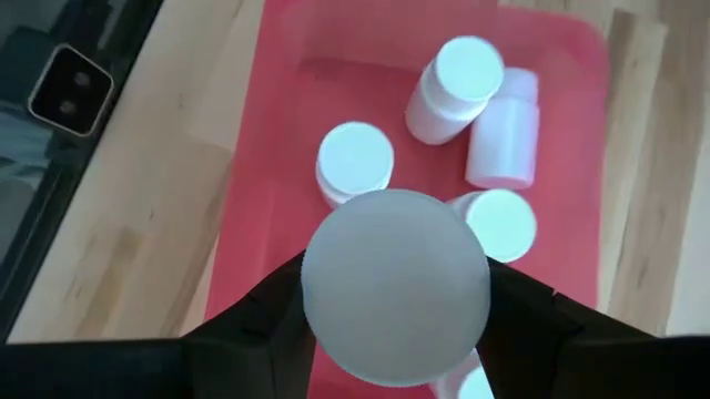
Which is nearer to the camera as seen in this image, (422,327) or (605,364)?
(605,364)

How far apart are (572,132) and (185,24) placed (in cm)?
28.6

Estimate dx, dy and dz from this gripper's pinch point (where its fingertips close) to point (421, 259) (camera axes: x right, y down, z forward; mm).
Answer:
(2, -5, -31)

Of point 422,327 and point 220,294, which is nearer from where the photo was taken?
point 422,327

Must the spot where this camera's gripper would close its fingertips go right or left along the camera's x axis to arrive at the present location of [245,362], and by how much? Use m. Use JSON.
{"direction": "left", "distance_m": 0.027}

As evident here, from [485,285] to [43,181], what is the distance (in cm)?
27.5

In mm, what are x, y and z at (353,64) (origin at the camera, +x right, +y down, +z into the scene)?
(-7, -95, 254)

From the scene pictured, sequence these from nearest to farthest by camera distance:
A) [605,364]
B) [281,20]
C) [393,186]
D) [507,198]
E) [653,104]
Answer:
[605,364] → [507,198] → [281,20] → [393,186] → [653,104]

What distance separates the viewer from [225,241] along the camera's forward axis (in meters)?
0.224

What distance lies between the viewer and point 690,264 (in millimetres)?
251

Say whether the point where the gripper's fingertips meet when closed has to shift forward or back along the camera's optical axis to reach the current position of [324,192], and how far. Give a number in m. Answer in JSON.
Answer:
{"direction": "forward", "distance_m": 0.072}

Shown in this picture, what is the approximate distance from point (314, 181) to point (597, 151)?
0.671 feet

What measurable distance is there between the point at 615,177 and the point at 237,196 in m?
0.264

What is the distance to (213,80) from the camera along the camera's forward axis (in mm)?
246

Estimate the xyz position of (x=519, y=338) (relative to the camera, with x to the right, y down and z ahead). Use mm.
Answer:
(31, 28, 71)

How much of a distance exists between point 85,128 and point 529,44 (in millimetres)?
278

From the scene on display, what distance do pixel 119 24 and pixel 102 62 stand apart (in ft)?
0.119

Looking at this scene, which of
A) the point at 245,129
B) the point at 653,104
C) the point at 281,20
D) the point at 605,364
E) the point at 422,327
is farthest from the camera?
the point at 653,104

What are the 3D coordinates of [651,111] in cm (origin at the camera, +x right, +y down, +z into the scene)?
(21.8, -6.6, 26.7)

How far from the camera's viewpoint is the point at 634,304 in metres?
0.243

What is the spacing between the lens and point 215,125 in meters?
0.241

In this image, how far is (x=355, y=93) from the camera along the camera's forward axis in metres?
0.252

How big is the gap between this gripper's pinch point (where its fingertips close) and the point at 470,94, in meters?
0.108

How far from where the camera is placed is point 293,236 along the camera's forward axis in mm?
233

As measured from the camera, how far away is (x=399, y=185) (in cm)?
24.3

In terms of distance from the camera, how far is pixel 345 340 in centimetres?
7.6
